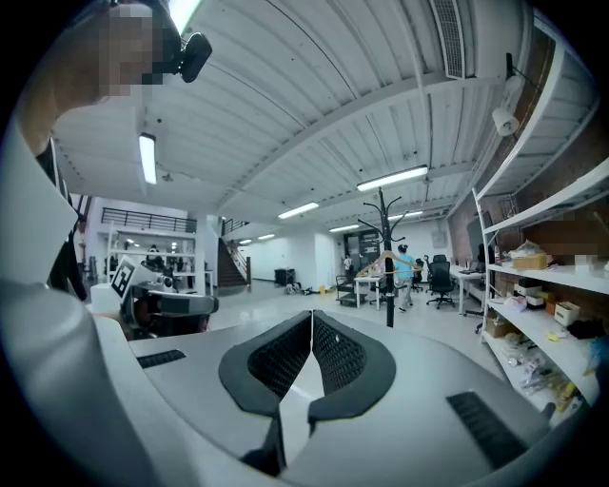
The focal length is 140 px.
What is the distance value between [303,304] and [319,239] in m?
2.483

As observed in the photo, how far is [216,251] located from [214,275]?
98.6 cm

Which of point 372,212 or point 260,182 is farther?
point 372,212

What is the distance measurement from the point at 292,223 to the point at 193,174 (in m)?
3.529

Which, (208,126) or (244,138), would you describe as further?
(244,138)

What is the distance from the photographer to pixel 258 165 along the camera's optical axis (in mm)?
2198

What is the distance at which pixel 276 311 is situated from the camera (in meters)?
3.393

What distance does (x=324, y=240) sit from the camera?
18.089 feet

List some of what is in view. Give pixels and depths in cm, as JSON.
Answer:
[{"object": "rack", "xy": [389, 286], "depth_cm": 88.0}]

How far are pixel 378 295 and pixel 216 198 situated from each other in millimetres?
4676

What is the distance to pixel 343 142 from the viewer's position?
1.801 metres

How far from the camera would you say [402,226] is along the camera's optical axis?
4996mm

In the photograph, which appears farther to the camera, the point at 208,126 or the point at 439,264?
the point at 439,264

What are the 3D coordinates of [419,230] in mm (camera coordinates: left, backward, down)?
(-4141, -4650, -441)

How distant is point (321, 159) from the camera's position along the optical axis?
2.193m

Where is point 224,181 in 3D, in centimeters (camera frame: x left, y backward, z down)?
(178.5, -259.1, -127.5)

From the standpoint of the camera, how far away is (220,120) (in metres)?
1.250

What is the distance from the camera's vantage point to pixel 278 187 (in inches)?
119.99
